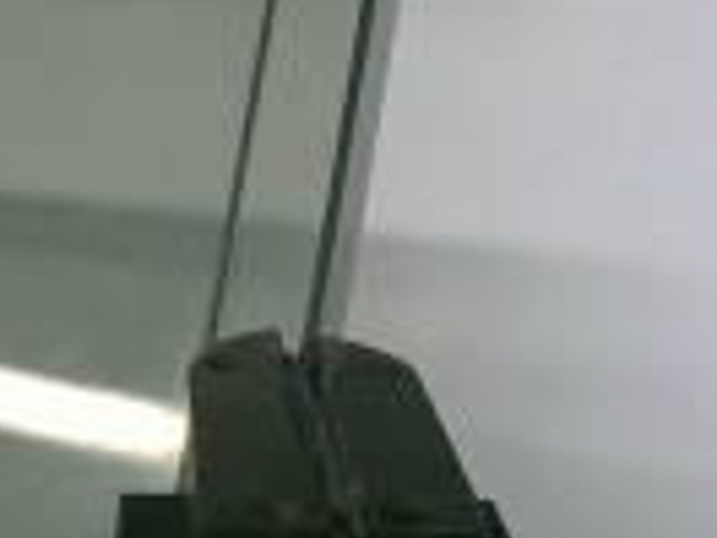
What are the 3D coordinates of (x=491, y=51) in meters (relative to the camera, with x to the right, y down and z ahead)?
(0.022, -0.037, 0.210)

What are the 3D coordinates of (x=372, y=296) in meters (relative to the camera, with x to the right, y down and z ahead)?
(0.002, 0.004, 0.181)

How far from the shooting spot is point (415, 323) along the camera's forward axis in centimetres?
17.7

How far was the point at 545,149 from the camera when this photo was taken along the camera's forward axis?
195 mm

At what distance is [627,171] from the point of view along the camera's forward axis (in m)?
0.19

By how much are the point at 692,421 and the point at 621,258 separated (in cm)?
2.9

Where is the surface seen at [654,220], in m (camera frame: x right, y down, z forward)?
(0.043, -0.007, 0.185)

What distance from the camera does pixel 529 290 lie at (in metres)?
0.18

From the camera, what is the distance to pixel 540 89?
203mm

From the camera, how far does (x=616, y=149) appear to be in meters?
0.19

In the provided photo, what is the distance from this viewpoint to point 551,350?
172 millimetres

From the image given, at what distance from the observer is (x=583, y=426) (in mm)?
164

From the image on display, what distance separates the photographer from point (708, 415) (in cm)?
16.4
